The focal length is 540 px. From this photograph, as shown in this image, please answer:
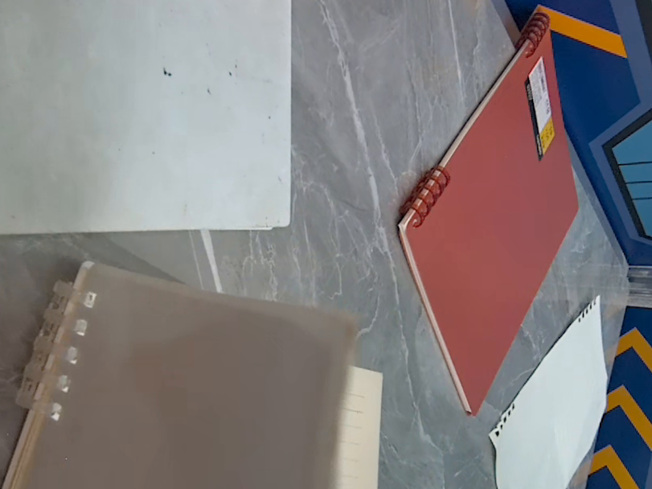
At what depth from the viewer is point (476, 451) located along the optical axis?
1.493 feet

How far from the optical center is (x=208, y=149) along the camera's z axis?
234 millimetres

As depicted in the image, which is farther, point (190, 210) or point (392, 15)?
point (392, 15)

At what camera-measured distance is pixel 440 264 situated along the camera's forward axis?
390 mm

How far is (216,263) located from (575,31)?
1.321ft

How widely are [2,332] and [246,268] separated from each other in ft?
0.373

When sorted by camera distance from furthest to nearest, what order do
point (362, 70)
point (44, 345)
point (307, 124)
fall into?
point (362, 70) > point (307, 124) > point (44, 345)

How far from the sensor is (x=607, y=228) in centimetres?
71.4

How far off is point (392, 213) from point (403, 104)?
0.206 ft

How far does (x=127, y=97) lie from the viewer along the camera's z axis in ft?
0.673

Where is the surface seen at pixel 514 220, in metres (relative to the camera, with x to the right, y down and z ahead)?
(0.153, -0.015, 0.474)

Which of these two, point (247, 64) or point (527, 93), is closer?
point (247, 64)

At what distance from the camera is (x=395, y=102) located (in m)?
0.352

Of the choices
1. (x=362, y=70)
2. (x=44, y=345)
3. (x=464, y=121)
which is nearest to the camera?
(x=44, y=345)

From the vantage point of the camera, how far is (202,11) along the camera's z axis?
231 millimetres

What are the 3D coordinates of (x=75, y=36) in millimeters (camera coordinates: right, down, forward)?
(-88, -66, 191)

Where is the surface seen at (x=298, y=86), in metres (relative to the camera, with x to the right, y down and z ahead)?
(-0.016, -0.073, 0.287)

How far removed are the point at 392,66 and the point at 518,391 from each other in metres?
0.316

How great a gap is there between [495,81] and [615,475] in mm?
567

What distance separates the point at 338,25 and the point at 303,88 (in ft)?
0.142

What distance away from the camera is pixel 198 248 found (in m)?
0.240

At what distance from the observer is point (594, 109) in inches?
22.88

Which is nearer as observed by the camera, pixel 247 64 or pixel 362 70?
pixel 247 64
